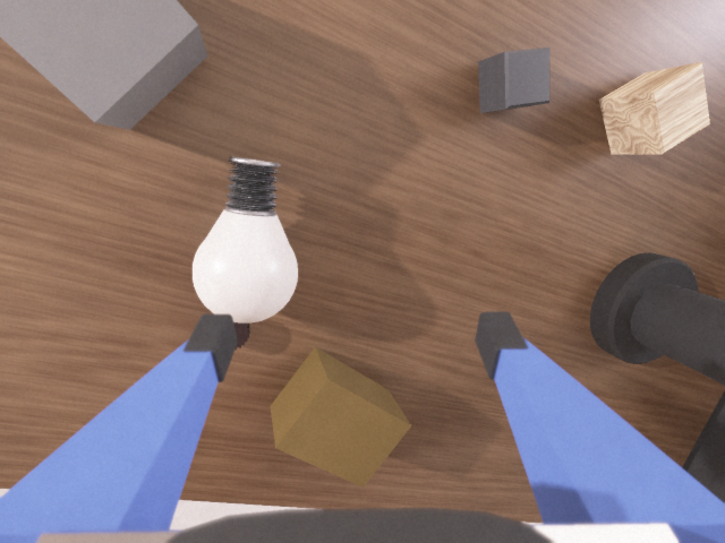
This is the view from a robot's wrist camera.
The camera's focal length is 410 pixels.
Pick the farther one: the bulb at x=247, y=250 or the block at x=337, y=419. The block is the more distant one.
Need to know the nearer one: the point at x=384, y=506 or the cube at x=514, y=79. I'd say the cube at x=514, y=79.
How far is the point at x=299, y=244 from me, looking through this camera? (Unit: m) The depth is 0.246 m.
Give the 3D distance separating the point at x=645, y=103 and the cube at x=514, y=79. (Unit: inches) About 3.6 in, straight-line.
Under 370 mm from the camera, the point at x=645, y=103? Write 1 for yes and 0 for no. 1
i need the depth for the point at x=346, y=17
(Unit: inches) The camera is 8.6 in from the point at x=346, y=17.
